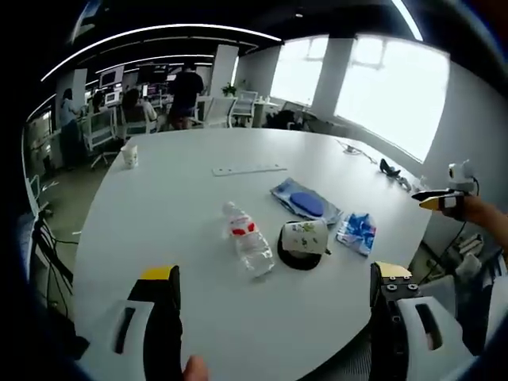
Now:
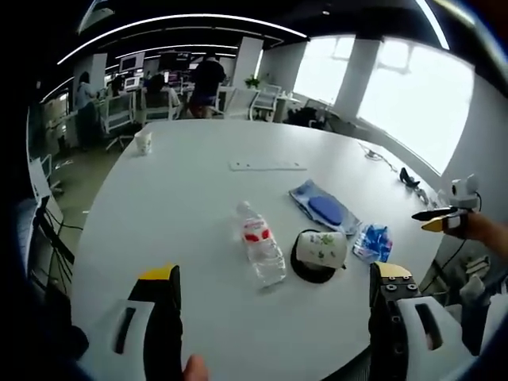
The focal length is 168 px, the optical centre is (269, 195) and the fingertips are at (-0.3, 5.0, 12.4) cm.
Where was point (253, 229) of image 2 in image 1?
[239, 224]
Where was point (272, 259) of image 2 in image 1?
[259, 250]
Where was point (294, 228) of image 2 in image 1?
[278, 223]
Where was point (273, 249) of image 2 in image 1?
[259, 241]
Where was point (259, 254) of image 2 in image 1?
[247, 247]
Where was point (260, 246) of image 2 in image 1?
[247, 239]
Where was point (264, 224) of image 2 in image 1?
[249, 218]
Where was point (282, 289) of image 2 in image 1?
[271, 278]
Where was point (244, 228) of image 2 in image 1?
[231, 225]
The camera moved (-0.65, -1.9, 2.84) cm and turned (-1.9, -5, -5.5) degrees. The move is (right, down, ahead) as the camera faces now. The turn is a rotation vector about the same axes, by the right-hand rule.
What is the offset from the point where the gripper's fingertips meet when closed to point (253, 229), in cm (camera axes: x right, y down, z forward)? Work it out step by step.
Same point in image 1: (239, 224)
Lens distortion: small
Corrected for the turn = (239, 224) rotated by (1.9, 5, 5.5) degrees = (252, 216)
Disparity in y = 216 - 229 = -13 px
Pixels from centre = 216 - 195 = 21 px
Depth = (focal length · move down - pixels from centre · move ahead) / disparity = (168 · (-1.9) - 21 · 2.84) / (-13) = (-319.2 - 59.64) / (-13) = -378.84 / (-13) = 29.1 cm
Right of the camera = (x - centre x) · depth / focal length = (253 - 269) · 29.1 / 168 = -2.8 cm
Down from the camera = (y - centre y) · depth / focal length = (229 - 195) · 29.1 / 168 = 5.9 cm
Offset = (right, down, depth) - fingertips = (-2.8, 5.9, 29.1) - (-0.3, 5.0, 12.4) = (-2.5, 0.9, 16.7) cm
Would closing now pinch that exact spot? no
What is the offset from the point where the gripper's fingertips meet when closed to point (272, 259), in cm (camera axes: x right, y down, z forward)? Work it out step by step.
Same point in image 1: (259, 250)
Lens distortion: too large to triangulate
Depth ≈ 27.4 cm
Right of the camera ≈ 0.5 cm
Down from the camera ≈ 11.0 cm
Offset = (right, down, depth) - fingertips = (0.5, 11.0, 27.4) - (-0.3, 5.0, 12.4) = (0.8, 6.0, 15.0) cm
Would closing now pinch that exact spot? no
